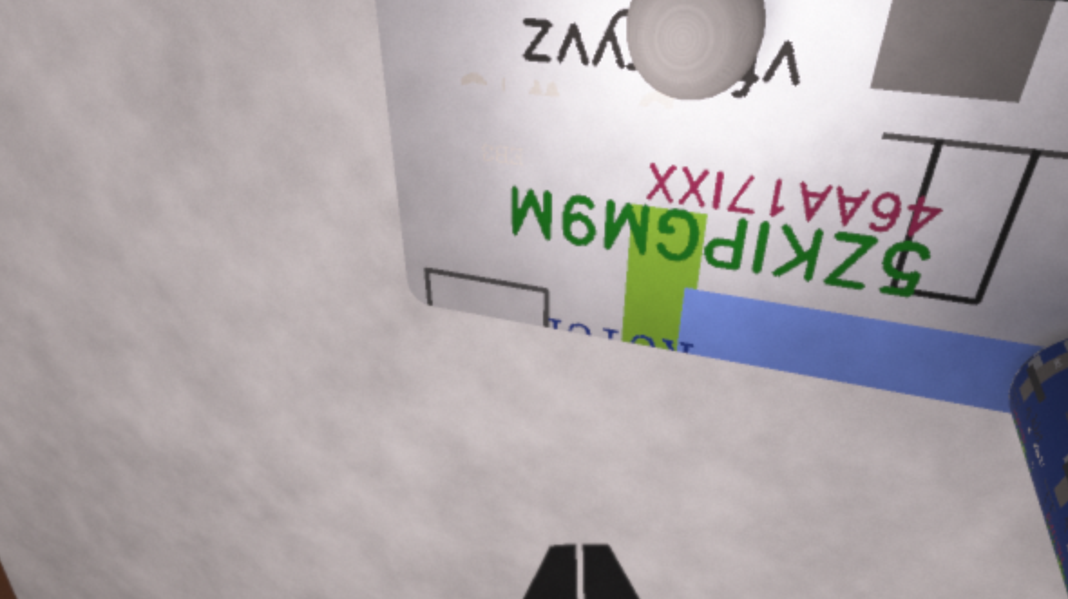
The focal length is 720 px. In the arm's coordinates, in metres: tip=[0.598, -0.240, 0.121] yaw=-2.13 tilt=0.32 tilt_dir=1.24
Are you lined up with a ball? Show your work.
Ball: at (696, 24)
Going straight down, the gripper lands at: (725, 187)
Error right in the image ~ -0.009 m
Error up in the image ~ 0.062 m
Image right, in the arm's axes = (cos(yaw), sin(yaw)) = (cos(-2.13), sin(-2.13)) = (-0.531, -0.848)
Image up, in the arm's axes = (-sin(yaw), cos(yaw)) = (0.848, -0.531)
Move = error right * image right + error up * image up = -0.009 * (-0.531, -0.848) + 0.062 * (0.848, -0.531) = (0.057, -0.025) m
Target = tip + move = (0.598, -0.240) + (0.057, -0.025) = (0.655, -0.265) m
Distance to move = sqrt(0.057**2 + (-0.025)**2) = 0.062 m
Lined up (within 0.02 m)? 0.062 >= 0.02, so no
